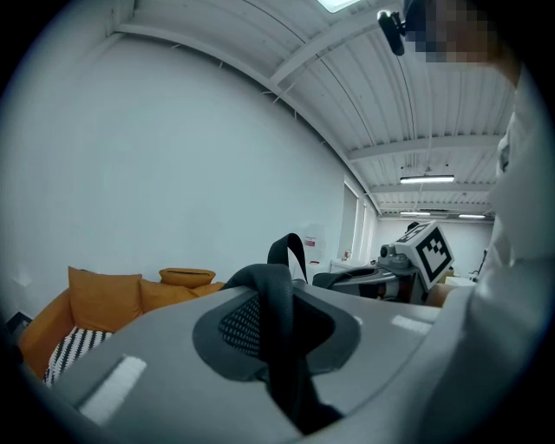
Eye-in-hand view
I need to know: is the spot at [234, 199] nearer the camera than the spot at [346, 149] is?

Yep

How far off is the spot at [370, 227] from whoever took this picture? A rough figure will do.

4.26m

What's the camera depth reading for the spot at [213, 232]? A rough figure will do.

0.95m

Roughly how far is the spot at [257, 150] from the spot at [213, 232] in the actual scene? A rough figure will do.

0.86m

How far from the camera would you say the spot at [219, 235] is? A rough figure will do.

0.98m

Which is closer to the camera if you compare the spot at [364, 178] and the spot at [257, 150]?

The spot at [257, 150]

